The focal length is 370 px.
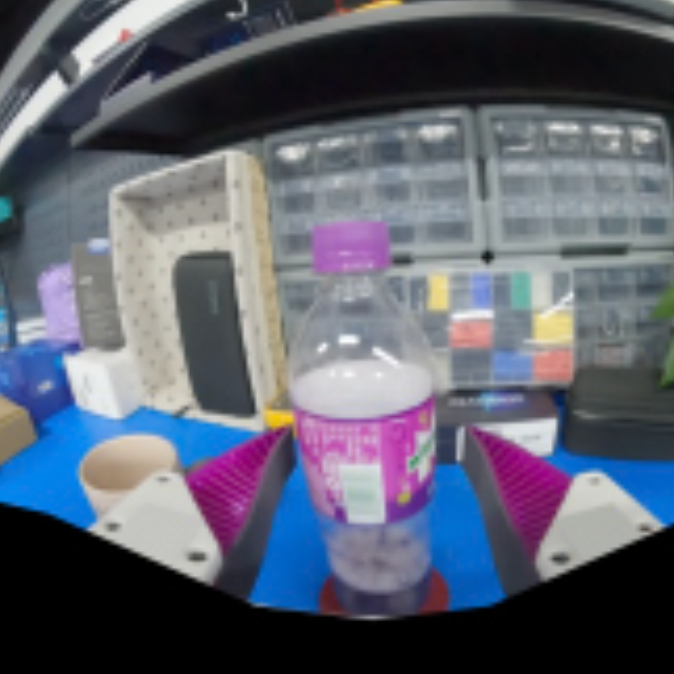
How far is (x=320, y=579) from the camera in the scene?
0.229m

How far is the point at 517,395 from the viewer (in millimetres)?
361

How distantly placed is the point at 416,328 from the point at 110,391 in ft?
1.703

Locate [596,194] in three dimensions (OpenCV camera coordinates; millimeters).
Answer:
(310, -163, 334)

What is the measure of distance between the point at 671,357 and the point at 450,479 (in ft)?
0.801

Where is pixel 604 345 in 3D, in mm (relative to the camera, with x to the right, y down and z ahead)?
(345, 23, 385)

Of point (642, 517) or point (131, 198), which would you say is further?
point (131, 198)

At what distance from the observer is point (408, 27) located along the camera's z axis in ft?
0.802

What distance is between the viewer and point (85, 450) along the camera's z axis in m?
0.399

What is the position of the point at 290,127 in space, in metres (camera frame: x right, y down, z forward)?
(-0.092, -0.372, 0.581)

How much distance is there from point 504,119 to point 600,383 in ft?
1.050

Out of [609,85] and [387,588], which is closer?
[387,588]

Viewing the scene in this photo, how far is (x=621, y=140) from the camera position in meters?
0.297

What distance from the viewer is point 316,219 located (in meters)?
0.454

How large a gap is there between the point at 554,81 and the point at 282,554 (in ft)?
2.151

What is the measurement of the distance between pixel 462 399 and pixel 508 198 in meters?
0.236

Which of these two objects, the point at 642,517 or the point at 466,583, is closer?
the point at 642,517

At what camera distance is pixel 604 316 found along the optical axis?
1.231 ft

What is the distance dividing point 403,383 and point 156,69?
2.160ft

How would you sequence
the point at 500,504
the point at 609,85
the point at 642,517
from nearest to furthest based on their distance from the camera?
the point at 642,517 < the point at 500,504 < the point at 609,85

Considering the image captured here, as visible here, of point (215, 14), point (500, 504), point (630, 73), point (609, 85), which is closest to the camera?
point (500, 504)

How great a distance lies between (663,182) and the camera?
29.1 centimetres

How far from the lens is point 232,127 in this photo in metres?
0.579
